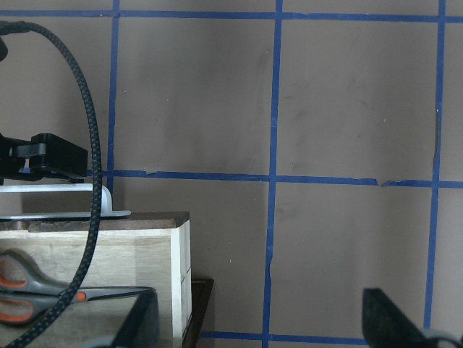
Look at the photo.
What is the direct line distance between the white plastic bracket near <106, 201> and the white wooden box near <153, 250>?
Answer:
76 mm.
